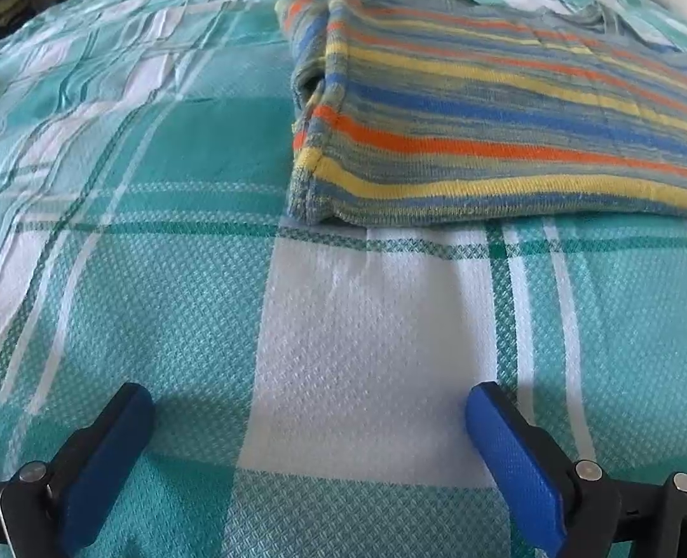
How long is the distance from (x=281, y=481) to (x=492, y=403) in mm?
51

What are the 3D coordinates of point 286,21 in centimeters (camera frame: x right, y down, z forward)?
(-3.3, -16.5, 21.0)

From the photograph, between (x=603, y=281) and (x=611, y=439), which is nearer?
(x=611, y=439)

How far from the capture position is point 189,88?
187mm

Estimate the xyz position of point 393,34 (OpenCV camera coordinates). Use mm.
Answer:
(34, -149, 205)

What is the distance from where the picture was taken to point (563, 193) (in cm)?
12.8

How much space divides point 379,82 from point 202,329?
133 millimetres

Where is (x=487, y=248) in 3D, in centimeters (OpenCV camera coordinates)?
(4.5, -0.9, 11.6)

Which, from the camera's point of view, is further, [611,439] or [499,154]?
[499,154]

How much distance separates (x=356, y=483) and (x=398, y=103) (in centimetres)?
14.8

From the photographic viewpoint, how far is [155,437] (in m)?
0.09

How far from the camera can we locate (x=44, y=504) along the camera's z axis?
4.7 centimetres

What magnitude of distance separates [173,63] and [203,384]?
8.59 inches

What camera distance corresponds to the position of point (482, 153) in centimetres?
14.2

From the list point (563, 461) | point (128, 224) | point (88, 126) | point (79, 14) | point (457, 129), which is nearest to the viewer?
point (563, 461)

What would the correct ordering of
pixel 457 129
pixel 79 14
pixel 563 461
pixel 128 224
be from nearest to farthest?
pixel 563 461, pixel 128 224, pixel 457 129, pixel 79 14

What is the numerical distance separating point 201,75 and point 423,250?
0.560ft

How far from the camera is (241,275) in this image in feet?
0.37

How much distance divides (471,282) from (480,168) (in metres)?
0.05

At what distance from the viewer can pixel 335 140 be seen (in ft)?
0.45

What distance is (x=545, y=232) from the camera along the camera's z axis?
0.394 feet

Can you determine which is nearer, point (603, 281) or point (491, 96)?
point (603, 281)

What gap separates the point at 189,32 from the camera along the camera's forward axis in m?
0.25
